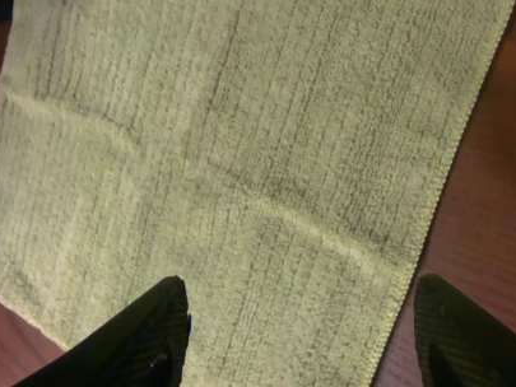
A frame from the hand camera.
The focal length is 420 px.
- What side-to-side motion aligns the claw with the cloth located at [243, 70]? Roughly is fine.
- Left 3 centimeters.
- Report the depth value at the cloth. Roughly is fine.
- 22 centimeters.
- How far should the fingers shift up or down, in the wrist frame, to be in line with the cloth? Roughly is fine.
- Up 2 centimeters.
